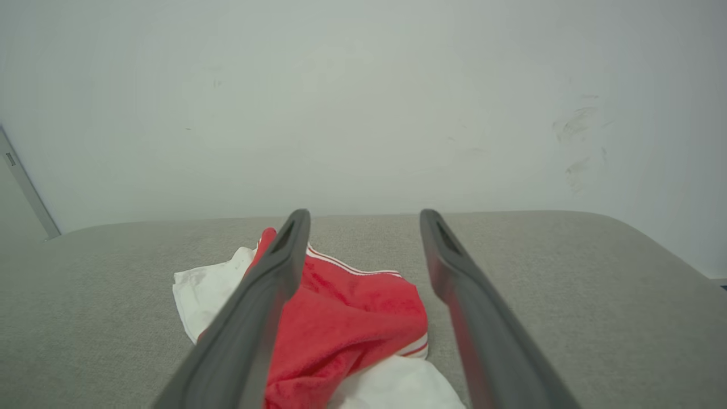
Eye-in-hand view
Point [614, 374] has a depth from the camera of 8.0 in.
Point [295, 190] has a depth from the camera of 26.7 in.
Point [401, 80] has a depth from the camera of 21.8 in.
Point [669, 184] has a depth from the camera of 21.9 in.
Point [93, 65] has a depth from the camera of 24.4 in.
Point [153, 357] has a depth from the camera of 9.8 in.
